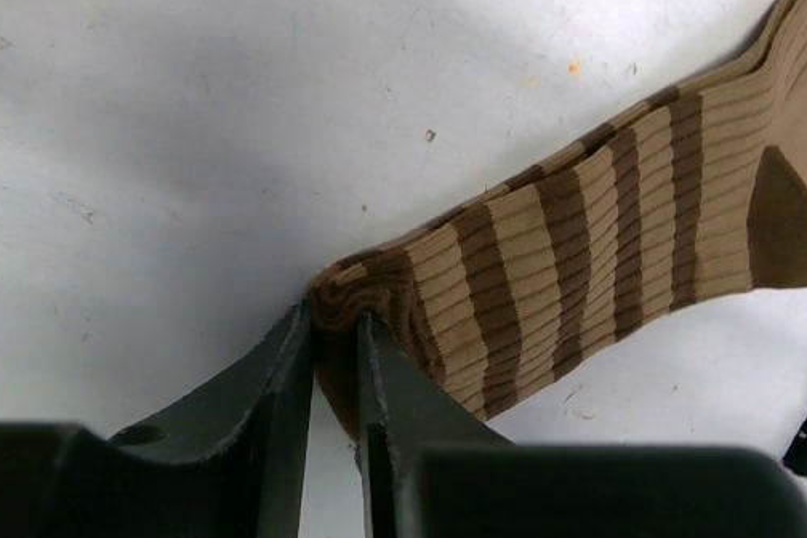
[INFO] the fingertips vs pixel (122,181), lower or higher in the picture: lower
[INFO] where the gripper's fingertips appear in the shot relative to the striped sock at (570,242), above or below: below
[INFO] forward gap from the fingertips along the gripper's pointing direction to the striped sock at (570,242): 3.1 cm
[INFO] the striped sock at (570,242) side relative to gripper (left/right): right
